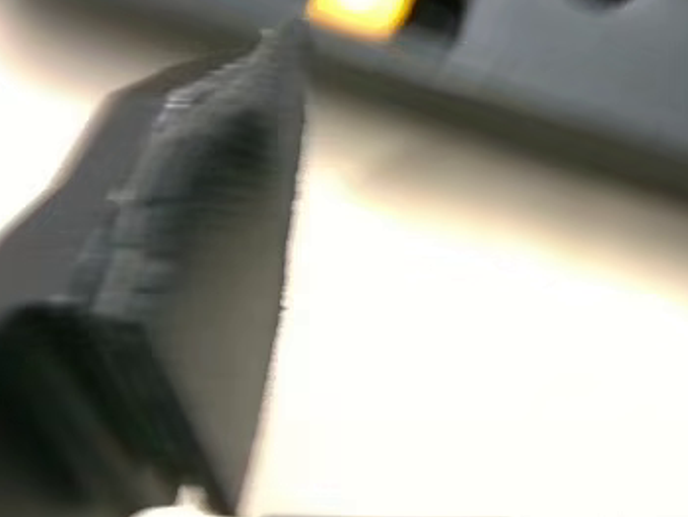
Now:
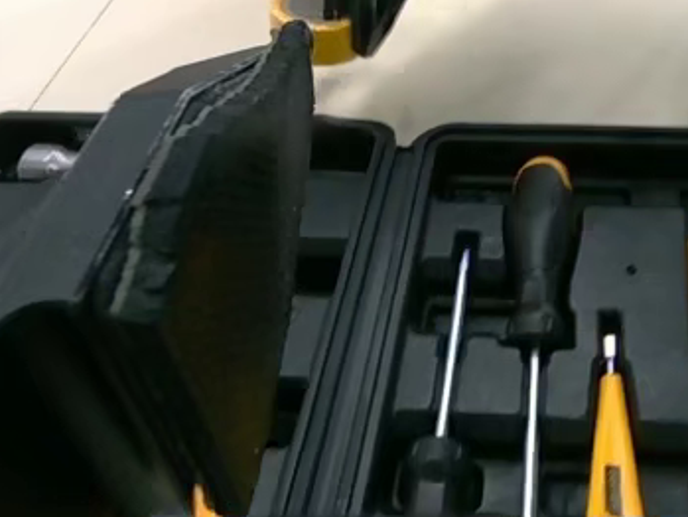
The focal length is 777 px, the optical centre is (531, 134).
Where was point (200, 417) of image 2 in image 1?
on the gripper
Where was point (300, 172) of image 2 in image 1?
on the gripper
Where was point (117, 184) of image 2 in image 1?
on the gripper
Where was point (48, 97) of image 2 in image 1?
out of view
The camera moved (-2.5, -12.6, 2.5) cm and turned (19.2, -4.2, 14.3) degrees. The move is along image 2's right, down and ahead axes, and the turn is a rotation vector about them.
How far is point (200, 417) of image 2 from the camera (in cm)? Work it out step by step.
Match in image 1: it moves with the camera, so can't triangulate
Depth by eye ≈ 6.2 cm
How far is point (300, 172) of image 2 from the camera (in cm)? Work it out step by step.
Match in image 1: it moves with the camera, so can't triangulate
Depth by eye ≈ 9.0 cm
